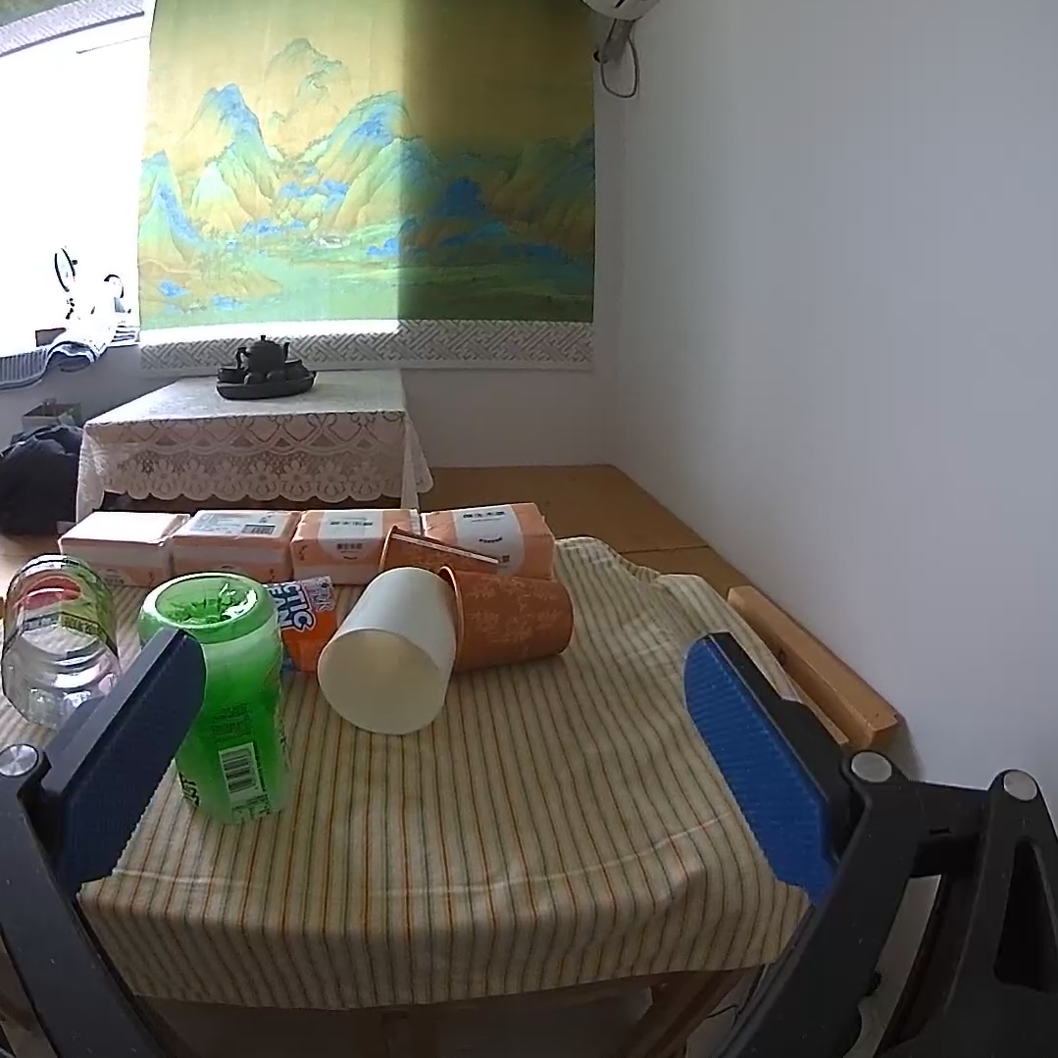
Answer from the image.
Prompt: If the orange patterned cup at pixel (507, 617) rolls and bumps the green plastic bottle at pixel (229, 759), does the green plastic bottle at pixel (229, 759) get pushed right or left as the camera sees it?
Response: left

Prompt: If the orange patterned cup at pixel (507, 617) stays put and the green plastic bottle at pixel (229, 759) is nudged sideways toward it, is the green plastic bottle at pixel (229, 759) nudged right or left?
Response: right

